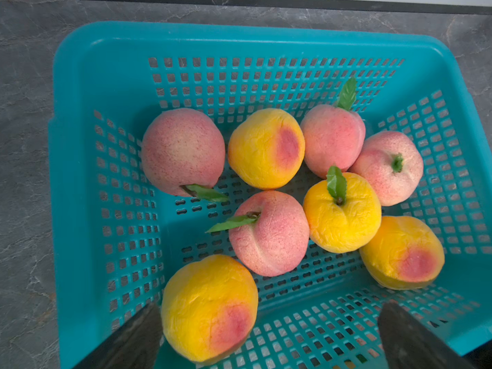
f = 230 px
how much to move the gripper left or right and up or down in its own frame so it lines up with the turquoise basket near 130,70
It's 10.3 cm left and 8.0 cm up in the gripper's frame.
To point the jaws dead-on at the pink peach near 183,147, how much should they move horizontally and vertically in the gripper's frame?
In the tool frame, pointing the fingers straight at the pink peach near 183,147 calls for a shift of 6.6 cm left and 3.0 cm up.
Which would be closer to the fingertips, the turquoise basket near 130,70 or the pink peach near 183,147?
It's the pink peach that's closer.
